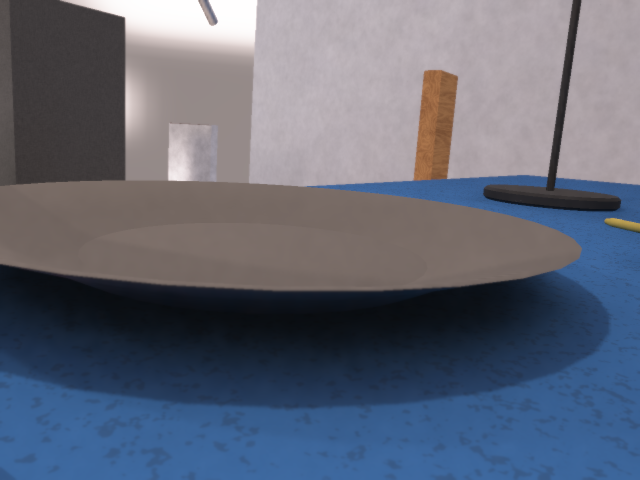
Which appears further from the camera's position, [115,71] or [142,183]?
[115,71]

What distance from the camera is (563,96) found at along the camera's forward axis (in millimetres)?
592

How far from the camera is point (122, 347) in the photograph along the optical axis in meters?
0.133

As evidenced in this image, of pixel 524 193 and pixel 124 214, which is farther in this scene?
pixel 524 193

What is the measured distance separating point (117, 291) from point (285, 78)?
15.766 ft

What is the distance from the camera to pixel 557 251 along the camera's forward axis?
188 millimetres

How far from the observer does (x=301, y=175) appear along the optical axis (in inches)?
182.32

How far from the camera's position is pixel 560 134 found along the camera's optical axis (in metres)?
0.599

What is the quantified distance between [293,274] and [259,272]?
13 millimetres

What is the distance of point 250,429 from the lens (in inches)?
3.92

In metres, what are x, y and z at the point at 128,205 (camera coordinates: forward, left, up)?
(0.293, 0.104, 0.019)

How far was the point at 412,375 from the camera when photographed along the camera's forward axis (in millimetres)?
128

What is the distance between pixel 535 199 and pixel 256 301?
48.0 cm

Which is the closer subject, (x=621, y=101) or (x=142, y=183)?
(x=142, y=183)

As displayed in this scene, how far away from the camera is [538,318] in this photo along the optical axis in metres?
0.179

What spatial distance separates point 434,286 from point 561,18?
10.172 feet

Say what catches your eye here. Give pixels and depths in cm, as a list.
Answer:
- plate (265,244): 25.1 cm

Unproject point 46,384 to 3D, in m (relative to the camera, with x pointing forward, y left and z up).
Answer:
(0.112, 0.057, -0.030)
